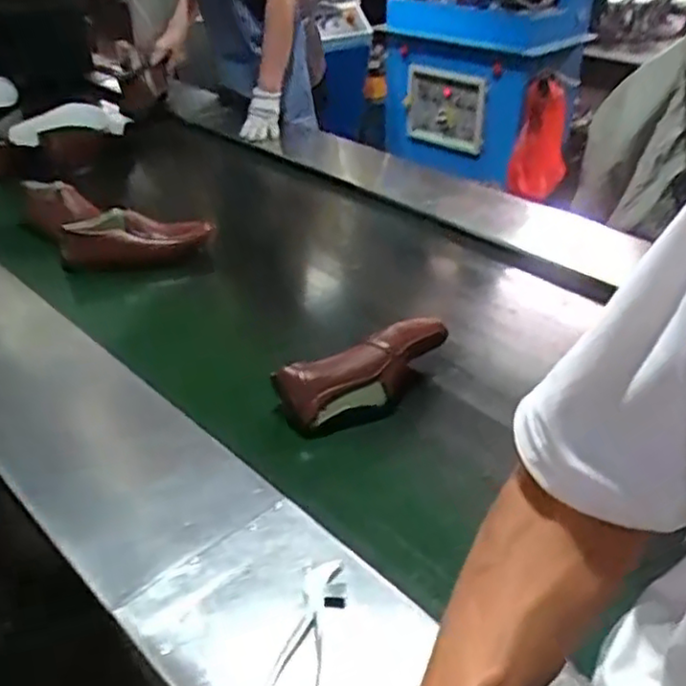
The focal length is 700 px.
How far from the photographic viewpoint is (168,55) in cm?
218.8

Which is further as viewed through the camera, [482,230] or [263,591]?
[482,230]

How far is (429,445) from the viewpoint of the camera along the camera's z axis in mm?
1048

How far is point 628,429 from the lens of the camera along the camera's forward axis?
361 millimetres

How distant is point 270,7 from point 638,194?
1219 mm

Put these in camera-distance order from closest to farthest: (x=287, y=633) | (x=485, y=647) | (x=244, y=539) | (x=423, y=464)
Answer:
1. (x=485, y=647)
2. (x=287, y=633)
3. (x=244, y=539)
4. (x=423, y=464)

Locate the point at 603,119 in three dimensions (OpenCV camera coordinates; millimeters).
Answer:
(685, -588, 1855)

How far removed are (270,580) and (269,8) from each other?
1.922m

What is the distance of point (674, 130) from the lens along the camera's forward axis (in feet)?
5.592

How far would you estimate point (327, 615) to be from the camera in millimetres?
699

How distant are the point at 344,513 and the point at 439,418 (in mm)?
208

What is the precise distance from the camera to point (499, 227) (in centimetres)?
162.3

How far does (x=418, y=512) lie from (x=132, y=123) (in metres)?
1.643

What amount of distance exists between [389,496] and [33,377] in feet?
2.155

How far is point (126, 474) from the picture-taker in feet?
2.834

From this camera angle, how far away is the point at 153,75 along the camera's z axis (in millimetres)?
2241

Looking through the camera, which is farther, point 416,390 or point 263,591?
point 416,390

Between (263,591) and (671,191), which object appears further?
(671,191)

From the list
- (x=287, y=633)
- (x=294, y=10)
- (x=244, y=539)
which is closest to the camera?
(x=287, y=633)

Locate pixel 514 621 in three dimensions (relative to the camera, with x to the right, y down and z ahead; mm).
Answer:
(92, 149, 368)

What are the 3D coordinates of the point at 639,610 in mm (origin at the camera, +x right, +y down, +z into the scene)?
(163, 148, 376)

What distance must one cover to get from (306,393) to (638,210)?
1.153 meters

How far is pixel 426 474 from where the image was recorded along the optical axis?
103.5cm
